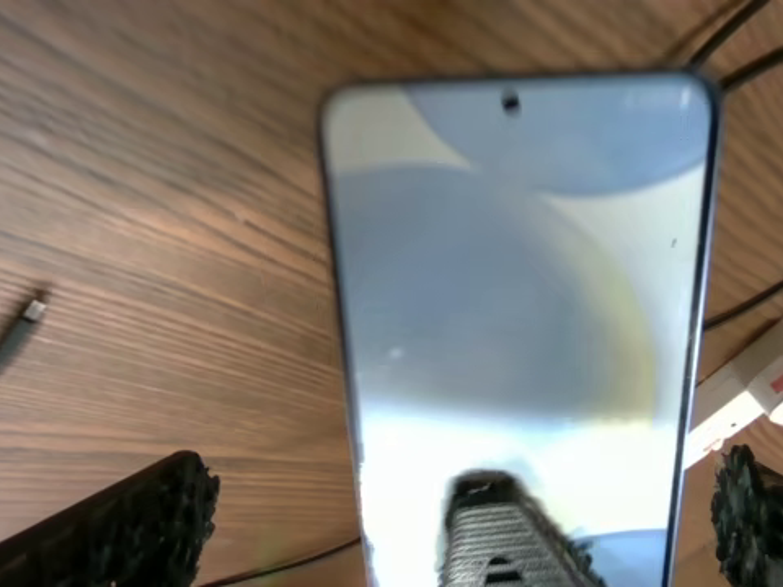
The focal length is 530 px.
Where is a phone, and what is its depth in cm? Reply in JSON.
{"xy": [519, 188], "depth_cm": 9.7}
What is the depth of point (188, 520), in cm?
8.9
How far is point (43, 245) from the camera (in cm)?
17.4
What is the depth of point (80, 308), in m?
0.194
